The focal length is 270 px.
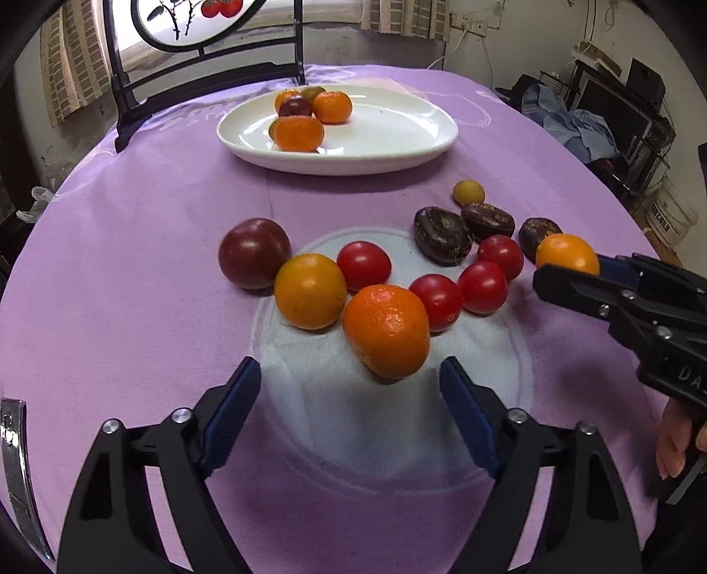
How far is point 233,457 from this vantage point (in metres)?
0.10

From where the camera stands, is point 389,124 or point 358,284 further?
point 389,124

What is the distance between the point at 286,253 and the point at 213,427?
3.90 inches

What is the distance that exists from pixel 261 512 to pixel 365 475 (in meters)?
0.05

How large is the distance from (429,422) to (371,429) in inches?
1.11

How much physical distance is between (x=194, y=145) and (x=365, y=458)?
35.6cm

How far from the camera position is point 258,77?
0.35 meters

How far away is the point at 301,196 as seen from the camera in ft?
0.66

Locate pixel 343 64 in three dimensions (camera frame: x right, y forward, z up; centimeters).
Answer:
(-2.2, 81.3, 90.9)

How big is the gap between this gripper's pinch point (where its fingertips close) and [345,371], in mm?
5

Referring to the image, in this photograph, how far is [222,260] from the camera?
5.23 inches

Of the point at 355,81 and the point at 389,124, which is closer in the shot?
the point at 389,124

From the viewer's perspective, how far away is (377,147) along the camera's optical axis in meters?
0.24

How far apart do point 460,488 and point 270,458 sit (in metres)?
0.09

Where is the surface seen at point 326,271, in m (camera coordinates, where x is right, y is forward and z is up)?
(-0.010, 0.125, 0.009)

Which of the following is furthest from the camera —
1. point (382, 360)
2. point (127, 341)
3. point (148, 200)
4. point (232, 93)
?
point (232, 93)

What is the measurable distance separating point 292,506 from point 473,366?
11.6 centimetres

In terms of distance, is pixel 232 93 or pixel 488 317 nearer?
pixel 488 317

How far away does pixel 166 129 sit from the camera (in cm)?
29.7

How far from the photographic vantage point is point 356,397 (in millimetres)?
123

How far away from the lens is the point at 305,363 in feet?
0.43

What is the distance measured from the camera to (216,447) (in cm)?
6.6

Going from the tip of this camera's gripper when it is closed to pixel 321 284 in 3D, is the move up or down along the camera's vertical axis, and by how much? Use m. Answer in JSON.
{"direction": "up", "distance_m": 0.038}

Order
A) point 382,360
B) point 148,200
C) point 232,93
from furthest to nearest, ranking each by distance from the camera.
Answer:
point 232,93 → point 148,200 → point 382,360

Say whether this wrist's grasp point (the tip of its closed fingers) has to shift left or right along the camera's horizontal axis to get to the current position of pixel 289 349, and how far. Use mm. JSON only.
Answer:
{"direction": "left", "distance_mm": 31}

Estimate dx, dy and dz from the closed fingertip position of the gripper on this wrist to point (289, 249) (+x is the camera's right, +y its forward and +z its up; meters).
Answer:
(-0.033, 0.018, 0.058)

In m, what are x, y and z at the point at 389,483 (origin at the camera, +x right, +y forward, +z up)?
(0.018, 0.099, -0.087)
